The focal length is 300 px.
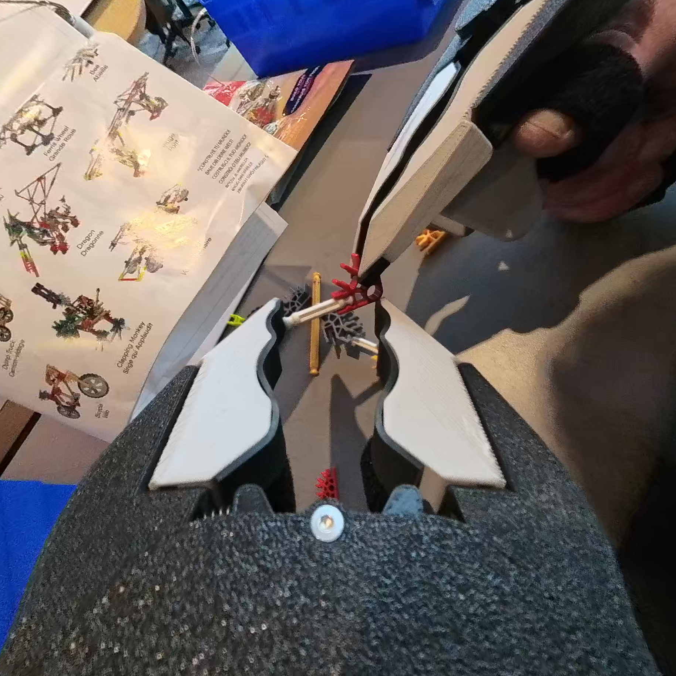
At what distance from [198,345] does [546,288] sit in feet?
0.73

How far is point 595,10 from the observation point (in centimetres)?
7.8

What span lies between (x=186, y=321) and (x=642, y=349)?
0.841 feet

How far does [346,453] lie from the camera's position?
193 mm

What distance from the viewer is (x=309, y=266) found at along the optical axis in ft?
0.86

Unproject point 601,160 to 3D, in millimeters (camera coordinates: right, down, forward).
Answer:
(108, -73, 123)

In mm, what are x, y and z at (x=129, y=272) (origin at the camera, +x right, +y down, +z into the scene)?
(-96, -30, 135)

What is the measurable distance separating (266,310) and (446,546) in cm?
9.6

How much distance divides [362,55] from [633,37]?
1.142ft

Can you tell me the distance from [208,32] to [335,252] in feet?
12.19

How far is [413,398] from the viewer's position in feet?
0.27

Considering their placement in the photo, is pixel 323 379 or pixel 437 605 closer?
pixel 437 605

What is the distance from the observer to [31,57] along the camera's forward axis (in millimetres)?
151

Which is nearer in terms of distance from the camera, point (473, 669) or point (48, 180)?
point (473, 669)

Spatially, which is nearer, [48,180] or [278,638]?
[278,638]

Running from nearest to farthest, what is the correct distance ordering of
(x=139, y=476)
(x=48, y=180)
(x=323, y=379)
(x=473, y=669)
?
(x=473, y=669)
(x=139, y=476)
(x=48, y=180)
(x=323, y=379)

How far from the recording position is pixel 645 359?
146mm

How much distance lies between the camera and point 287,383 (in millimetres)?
230

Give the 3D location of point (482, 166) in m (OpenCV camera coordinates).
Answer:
(0.048, -0.058, 0.099)

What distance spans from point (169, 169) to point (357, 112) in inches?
9.72

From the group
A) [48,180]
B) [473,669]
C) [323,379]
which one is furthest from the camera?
[323,379]

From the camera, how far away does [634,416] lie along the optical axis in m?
0.14

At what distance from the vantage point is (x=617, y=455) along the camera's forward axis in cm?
14.0
